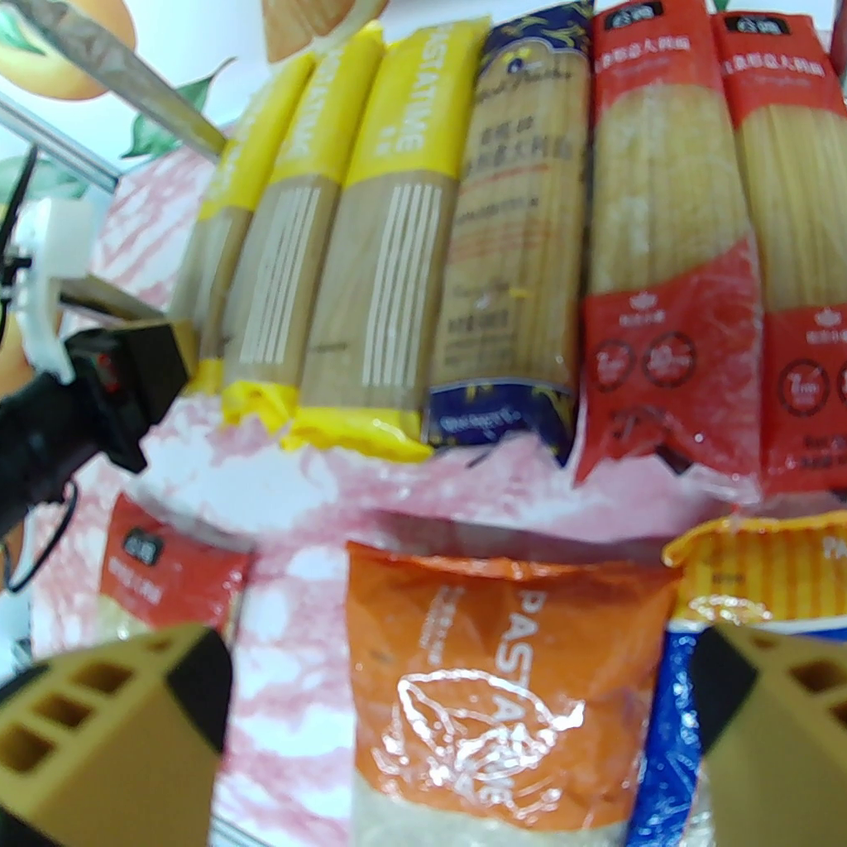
- Which side of the image, left or right, is nearer to the yellow spaghetti pack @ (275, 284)?
- left
- If this picture were projected onto a translucent screen, which side would the yellow spaghetti pack be on for someone watching from behind it: left or right?
- right
